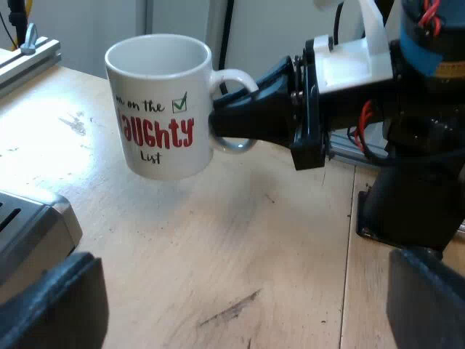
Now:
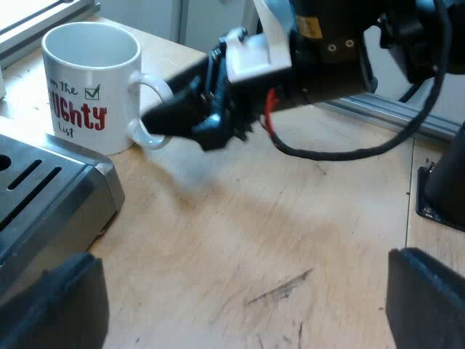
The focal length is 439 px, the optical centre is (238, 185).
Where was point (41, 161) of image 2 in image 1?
[1, 204]
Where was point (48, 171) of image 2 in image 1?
[8, 212]
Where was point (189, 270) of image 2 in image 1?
[144, 297]
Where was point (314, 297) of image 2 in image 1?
[262, 315]
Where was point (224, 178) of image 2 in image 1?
[179, 211]
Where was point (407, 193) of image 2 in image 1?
[348, 216]
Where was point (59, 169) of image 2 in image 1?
[19, 210]
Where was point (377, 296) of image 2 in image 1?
[320, 310]
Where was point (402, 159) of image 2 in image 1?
[344, 185]
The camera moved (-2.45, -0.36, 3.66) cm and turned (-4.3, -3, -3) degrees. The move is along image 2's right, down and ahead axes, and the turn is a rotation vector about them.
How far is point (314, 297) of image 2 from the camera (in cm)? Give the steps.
Match in image 1: (262, 315)
Lens distortion: small
Without the rotation = (262, 315) rotated by (4.3, 3, 3) degrees = (279, 282)
Disparity in x = 279 − 314 = -35 px
Pixels from centre = 279 − 238 = 41 px
Depth = (focal length × move right − pixels from centre × move ahead) ÷ disparity = (439 × (-2.45) − 41 × 3.66) ÷ (-35) = (-1075.55 − 150.06) ÷ (-35) = -1225.61 ÷ (-35) = 35.0 cm
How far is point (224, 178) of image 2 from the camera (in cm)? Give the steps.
Match in image 1: (179, 211)
Lens distortion: small
Without the rotation = (179, 211) rotated by (4.3, 3, 3) degrees = (202, 175)
Disparity in x = 202 − 224 = -22 px
Pixels from centre = 202 − 238 = -36 px
Depth = (focal length × move right − pixels from centre × move ahead) ÷ disparity = (439 × (-2.45) − (-36) × 3.66) ÷ (-22) = (-1075.55 − (-131.76)) ÷ (-22) = -943.79 ÷ (-22) = 42.9 cm
